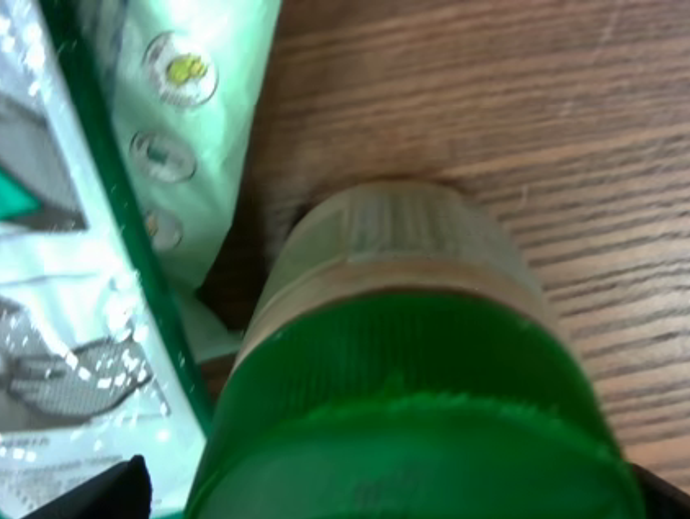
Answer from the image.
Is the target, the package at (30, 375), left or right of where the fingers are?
Left.

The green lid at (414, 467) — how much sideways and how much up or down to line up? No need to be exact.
0 inches right; 1 inch up.

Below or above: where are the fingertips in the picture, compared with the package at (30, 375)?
The fingertips appear below the package at (30, 375) in the picture.

